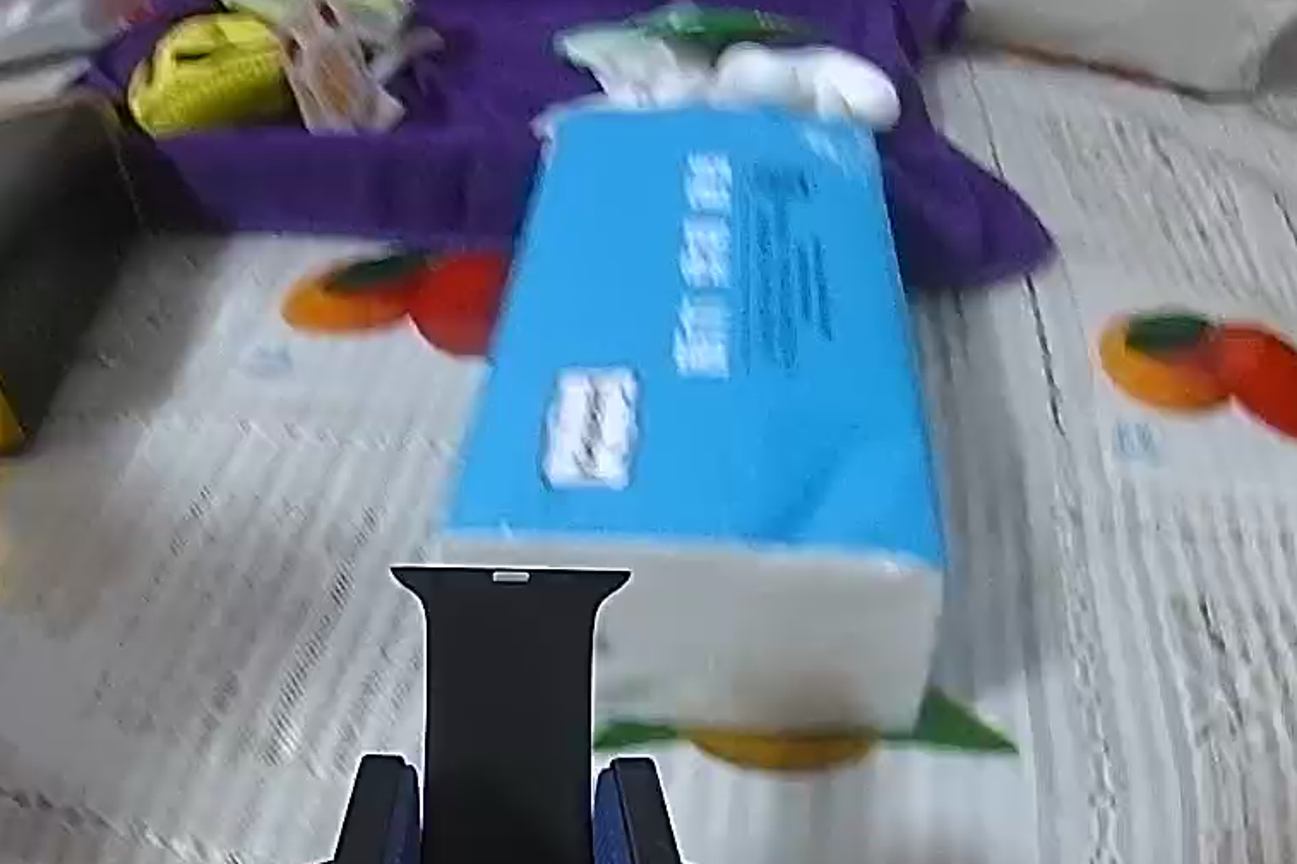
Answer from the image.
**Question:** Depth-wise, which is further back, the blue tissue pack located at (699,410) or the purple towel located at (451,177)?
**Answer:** The purple towel

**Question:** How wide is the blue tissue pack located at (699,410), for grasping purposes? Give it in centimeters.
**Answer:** ~8.4 cm

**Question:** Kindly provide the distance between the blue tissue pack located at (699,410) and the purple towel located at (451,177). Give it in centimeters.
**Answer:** ~16.5 cm

